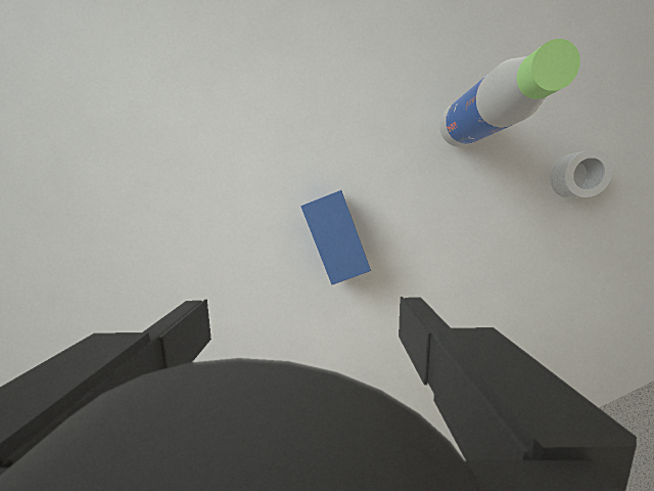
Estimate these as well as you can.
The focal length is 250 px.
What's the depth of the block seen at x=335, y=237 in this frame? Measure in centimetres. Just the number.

25.4

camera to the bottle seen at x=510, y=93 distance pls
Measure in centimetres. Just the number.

18.1

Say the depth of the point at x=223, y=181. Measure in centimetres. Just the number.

28.8

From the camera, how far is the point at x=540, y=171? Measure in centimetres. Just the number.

28.2

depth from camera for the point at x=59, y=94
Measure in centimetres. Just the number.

27.7

